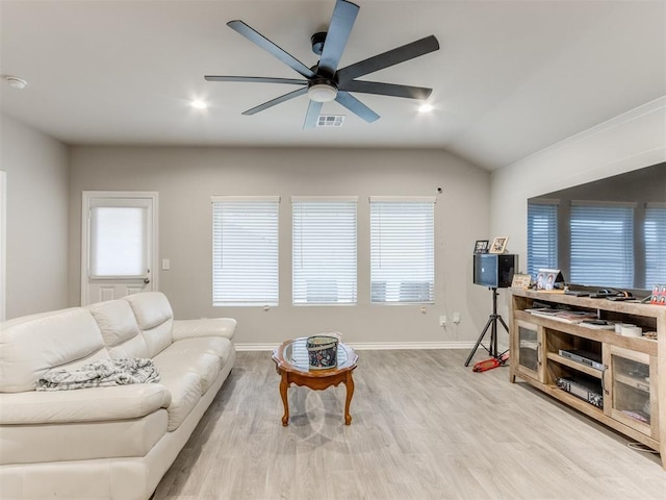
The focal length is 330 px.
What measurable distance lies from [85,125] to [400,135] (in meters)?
3.78

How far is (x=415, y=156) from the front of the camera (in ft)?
15.7

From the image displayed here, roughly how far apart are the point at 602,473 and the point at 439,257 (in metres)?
3.04

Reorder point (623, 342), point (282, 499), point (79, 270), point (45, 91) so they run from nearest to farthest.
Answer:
point (282, 499) → point (623, 342) → point (45, 91) → point (79, 270)

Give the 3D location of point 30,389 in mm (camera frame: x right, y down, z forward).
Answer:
(-1569, 721, 1714)

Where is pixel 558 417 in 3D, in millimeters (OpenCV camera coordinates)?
(1845, 1367, 2703)

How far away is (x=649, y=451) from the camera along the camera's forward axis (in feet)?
7.25

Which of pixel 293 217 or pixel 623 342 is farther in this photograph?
pixel 293 217

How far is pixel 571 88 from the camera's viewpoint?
2756 millimetres

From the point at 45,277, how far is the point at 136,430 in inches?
143

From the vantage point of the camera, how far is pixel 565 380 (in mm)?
2836

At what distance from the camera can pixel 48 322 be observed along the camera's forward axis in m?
1.96

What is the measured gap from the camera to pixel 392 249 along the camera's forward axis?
15.6 ft

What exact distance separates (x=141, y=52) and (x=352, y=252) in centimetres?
320

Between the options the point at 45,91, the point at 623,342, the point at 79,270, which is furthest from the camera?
the point at 79,270

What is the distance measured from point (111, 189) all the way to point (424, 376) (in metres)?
4.74

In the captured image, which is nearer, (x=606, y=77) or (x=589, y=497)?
(x=589, y=497)

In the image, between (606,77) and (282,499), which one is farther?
(606,77)

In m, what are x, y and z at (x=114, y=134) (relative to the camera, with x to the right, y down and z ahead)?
(-2.75, -1.45, 4.16)

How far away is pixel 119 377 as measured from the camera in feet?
5.92

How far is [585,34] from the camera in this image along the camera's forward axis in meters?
2.26

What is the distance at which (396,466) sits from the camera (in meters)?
2.07

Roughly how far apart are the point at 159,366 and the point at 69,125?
3.20 metres
